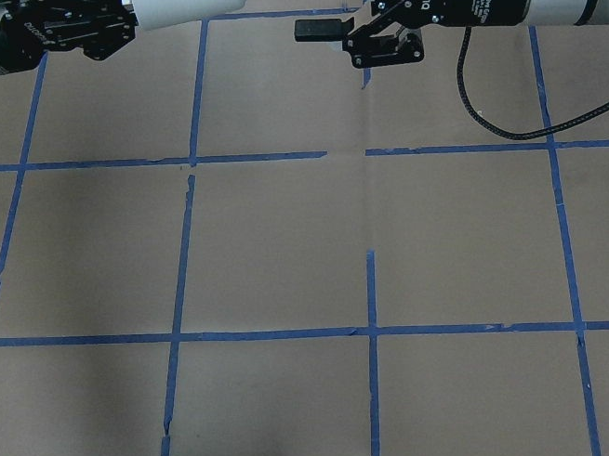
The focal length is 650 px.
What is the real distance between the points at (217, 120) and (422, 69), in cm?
30.2
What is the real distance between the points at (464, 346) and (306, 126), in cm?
36.0
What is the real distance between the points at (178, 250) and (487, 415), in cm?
42.9
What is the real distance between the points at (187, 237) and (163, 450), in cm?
25.5
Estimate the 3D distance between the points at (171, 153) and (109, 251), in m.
0.154
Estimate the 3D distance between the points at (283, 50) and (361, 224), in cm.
29.3
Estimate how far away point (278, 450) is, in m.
0.737
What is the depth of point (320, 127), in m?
0.907
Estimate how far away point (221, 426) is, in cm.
74.7
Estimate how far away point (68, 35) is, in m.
0.557
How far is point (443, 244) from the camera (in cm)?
82.7
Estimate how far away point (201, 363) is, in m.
0.778
